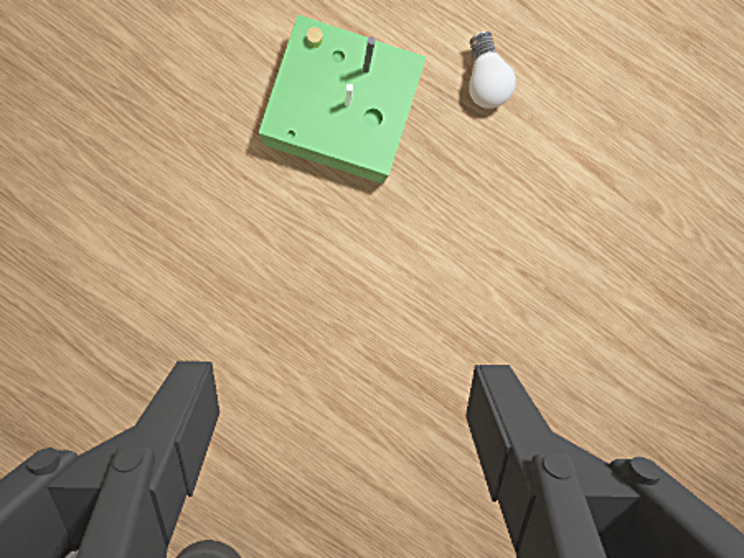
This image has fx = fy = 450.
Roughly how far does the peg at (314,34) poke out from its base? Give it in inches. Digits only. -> 0.5
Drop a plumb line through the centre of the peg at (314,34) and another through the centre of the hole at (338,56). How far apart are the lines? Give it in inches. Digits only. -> 1.2
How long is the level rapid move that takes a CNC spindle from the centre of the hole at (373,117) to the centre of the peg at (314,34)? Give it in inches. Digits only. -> 4.1
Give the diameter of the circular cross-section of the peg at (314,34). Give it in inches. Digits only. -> 0.6
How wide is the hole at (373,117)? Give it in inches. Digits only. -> 0.8
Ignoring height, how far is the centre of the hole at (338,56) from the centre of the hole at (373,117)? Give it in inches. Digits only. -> 3.0
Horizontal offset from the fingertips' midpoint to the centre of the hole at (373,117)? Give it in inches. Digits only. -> 8.1
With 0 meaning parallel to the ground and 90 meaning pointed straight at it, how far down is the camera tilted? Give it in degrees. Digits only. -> 84
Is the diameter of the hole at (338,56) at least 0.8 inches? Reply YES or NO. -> NO.
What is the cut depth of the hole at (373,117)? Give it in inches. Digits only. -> 0.4
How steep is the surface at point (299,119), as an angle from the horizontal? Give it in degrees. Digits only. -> 0
